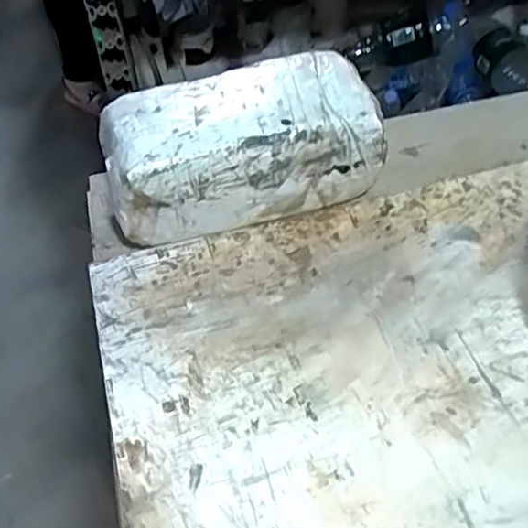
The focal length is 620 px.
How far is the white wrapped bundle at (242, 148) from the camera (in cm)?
57.1
